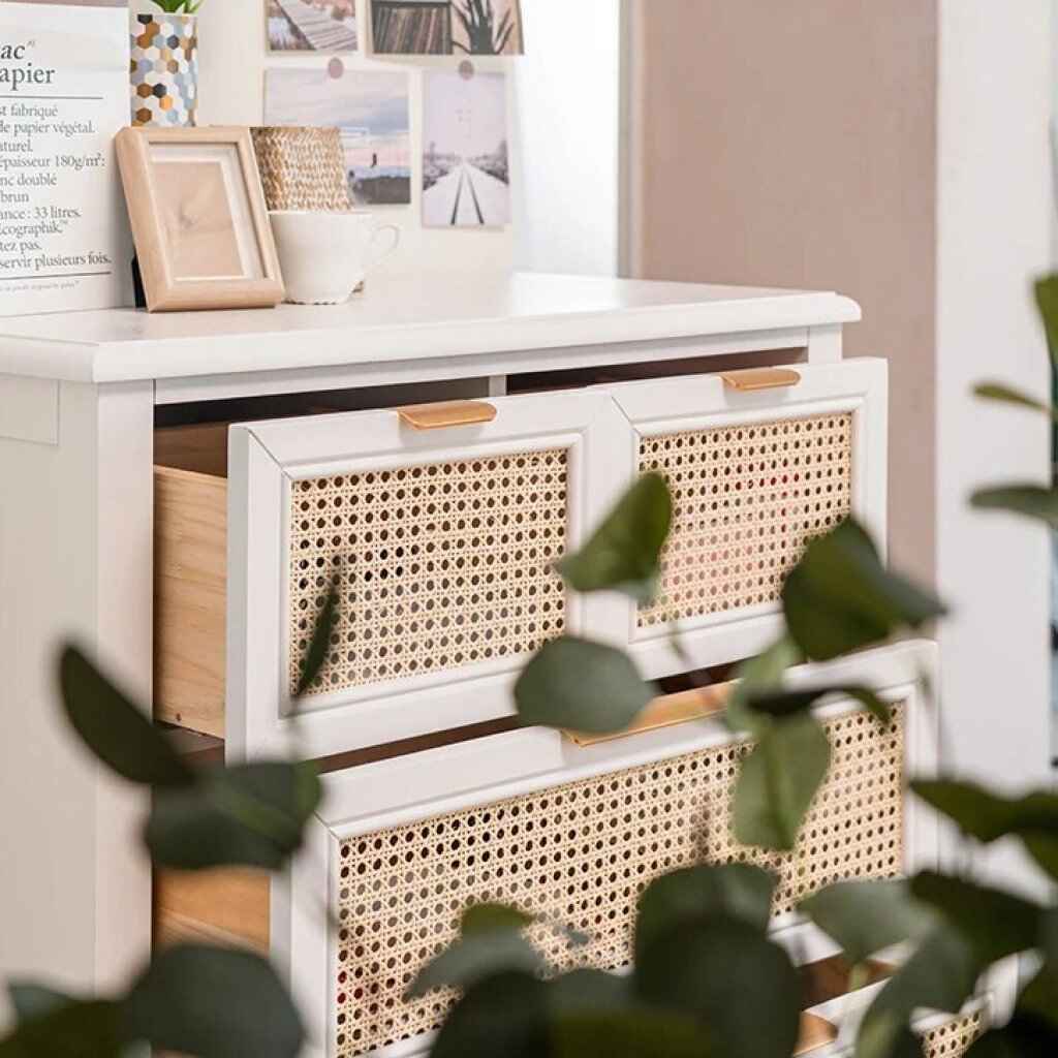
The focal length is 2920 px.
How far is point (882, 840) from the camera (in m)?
2.557
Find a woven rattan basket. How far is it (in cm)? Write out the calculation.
Position in the image: (303, 168)
Endpoints: (252, 131), (351, 206)
Span in the image = √((351 − 252)² + (206 − 131)²) = 124 px
Physical span ≈ 10.9 cm
Distance = focal length × physical span / span in the image = 2920 × 10.9 / 124 = 256.7 cm
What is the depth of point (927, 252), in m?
2.901
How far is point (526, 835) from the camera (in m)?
2.275
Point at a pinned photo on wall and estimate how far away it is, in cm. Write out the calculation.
Position in the image: (465, 150)
Endpoints: (461, 74), (467, 226)
Span in the image = √((467 − 461)² + (226 − 74)²) = 152 px
Physical span ≈ 15.5 cm
Distance = focal length × physical span / span in the image = 2920 × 15.5 / 152 = 297.8 cm
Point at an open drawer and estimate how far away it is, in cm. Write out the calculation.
Position in the image: (391, 559)
Endpoints: (159, 657), (603, 467)
Span in the image = √((603 − 159)² + (657 − 467)²) = 483 px
Physical span ≈ 36.2 cm
Distance = focal length × physical span / span in the image = 2920 × 36.2 / 483 = 218.8 cm
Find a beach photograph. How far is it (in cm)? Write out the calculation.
Position in the image: (355, 122)
Endpoints: (269, 70), (410, 175)
Span in the image = √((410 − 269)² + (175 − 70)²) = 176 px
Physical span ≈ 17.4 cm
Distance = focal length × physical span / span in the image = 2920 × 17.4 / 176 = 288.7 cm
